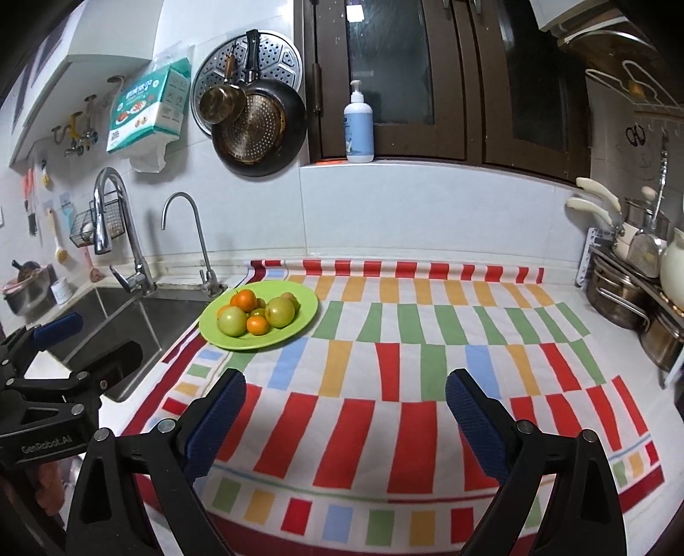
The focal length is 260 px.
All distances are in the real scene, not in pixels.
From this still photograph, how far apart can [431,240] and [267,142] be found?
0.41m

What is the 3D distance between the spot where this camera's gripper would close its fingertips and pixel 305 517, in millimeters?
173

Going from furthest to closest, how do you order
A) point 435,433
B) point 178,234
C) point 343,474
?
point 178,234 > point 435,433 > point 343,474

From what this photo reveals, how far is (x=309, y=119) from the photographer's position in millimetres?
512

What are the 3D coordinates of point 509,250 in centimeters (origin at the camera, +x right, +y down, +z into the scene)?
(38.5, -10.2, 52.9)

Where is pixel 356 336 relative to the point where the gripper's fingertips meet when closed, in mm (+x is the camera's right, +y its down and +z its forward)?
(15, 30, 277)

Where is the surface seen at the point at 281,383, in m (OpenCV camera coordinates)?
(-0.084, 0.117, 0.324)

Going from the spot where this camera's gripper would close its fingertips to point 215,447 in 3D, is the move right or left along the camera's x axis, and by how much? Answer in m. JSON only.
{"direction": "left", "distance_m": 0.047}

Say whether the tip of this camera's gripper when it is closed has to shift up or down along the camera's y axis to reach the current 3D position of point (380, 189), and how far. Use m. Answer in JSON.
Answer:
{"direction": "up", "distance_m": 0.254}

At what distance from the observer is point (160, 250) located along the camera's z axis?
670 millimetres

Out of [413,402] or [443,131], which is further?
[443,131]

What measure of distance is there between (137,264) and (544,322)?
39.48 inches

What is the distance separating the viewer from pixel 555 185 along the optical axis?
0.43 meters

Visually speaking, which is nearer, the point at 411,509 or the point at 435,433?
the point at 411,509

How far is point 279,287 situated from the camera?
534mm

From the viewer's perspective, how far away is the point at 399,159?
1.758ft

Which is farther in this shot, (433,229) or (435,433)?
(433,229)

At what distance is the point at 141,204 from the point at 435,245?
85.0 cm

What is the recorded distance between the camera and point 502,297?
1.600 feet

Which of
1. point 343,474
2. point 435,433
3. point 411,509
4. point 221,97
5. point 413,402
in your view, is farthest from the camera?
point 221,97

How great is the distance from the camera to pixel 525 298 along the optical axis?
18.68 inches

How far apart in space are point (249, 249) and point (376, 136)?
0.41m

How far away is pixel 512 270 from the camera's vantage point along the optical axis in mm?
524

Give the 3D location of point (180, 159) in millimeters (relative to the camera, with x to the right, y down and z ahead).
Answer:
(-433, -353, 522)

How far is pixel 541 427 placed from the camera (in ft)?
0.72

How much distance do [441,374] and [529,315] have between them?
10.01 inches

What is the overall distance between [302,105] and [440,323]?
0.50m
